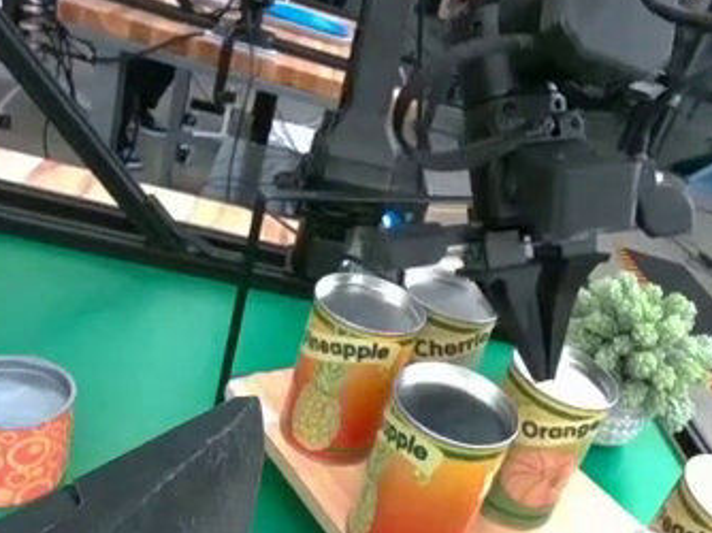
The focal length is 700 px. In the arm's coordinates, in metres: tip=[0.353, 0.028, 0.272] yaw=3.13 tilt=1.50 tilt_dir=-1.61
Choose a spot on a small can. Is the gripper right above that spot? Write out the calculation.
Small can: pixel (367, 318)
Going straight down, the gripper lands: below the image
Offset right in the image ≈ -0.020 m
Offset up in the image ≈ 0.274 m
Image right, in the arm's axes = (cos(yaw), sin(yaw)) = (cos(3.13), sin(3.13)) = (-1.000, 0.012)
Image up, in the arm's axes = (-sin(yaw), cos(yaw)) = (-0.012, -1.000)
Move = offset right · image right + offset up · image up = -0.020 · (-1.000, 0.012) + 0.274 · (-0.012, -1.000) = (0.017, -0.274) m
Goal = tip + move = (0.353, 0.028) + (0.017, -0.274) = (0.370, -0.246) m
Distance to move = √(0.017² + (-0.274)²) = 0.275 m
Lined up (within 0.02 m)? 0.275 ≥ 0.02, so no
